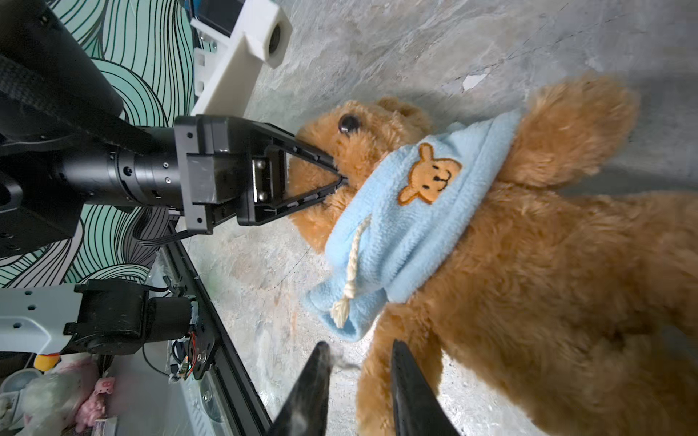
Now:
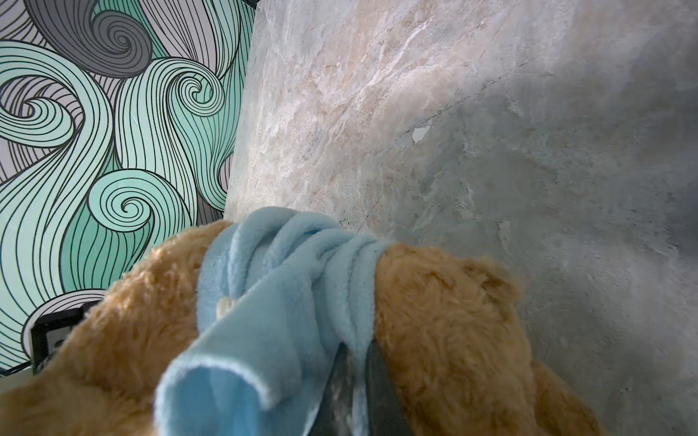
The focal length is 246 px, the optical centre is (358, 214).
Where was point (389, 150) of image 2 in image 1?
[431, 96]
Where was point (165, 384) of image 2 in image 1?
moved
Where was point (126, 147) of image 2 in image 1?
[114, 36]
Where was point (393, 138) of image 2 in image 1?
[439, 83]
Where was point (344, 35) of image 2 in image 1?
out of view
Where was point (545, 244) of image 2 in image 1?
hidden
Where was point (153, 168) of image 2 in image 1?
[140, 72]
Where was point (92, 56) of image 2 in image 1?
out of view
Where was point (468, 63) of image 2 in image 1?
[545, 15]
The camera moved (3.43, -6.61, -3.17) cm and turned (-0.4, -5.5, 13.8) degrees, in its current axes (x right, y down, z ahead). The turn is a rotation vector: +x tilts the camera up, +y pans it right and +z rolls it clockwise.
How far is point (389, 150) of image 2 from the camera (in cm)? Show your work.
In image 1: (431, 96)
Lens distortion: small, but non-square pixels can throw off triangulation
Estimated depth ~ 27.7 cm
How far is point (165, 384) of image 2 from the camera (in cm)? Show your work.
In image 1: it moved, so can't triangulate
Estimated depth ~ 6.4 cm
